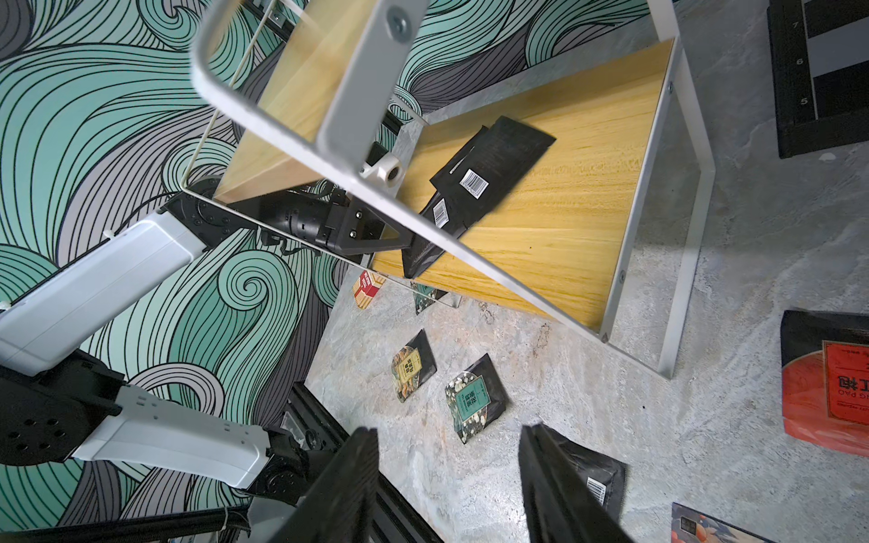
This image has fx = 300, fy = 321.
1. If the hand keeps moving straight where it points, how far until the fingertips are level with the barcode @ 475,183? A rough figure will do.
approx. 22 cm
2. In the gripper frame, where vertically is the barcode @ 475,183 compared with the gripper's line of pointing? A rough figure will do.
up: 3 cm
3. Q: lateral offset of the barcode @ 475,183 from the end effector's fingertips. A rough figure will do.
right: 3 cm
